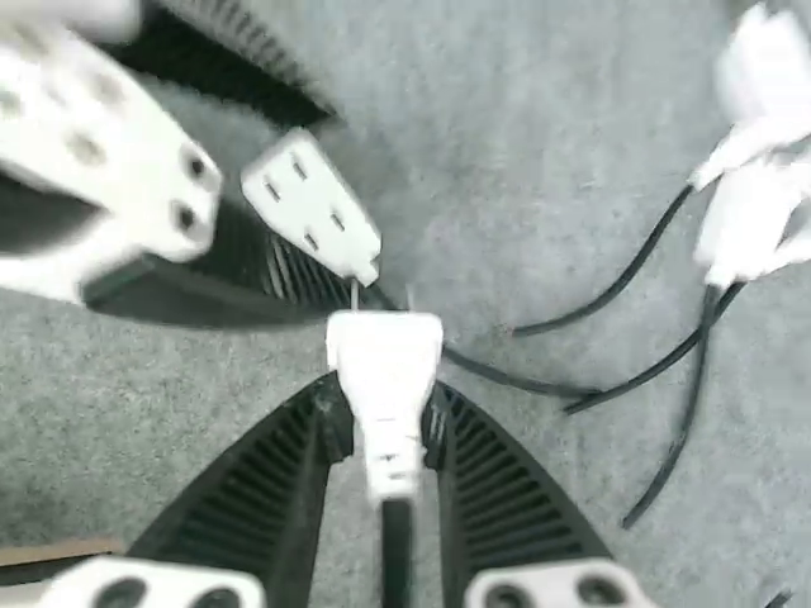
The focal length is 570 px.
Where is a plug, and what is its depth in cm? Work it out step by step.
Pixel: (384, 355)
Edge pixels: (384, 312), (384, 499)
Size in pixels = 499 - 312 = 187 px
True size ~ 4.2 cm
Distance from the camera = focal length * true size / size in pixels = 570 * 4.2 / 187 = 12.8 cm
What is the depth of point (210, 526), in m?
0.084
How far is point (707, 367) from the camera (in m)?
0.295
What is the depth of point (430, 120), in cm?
24.4
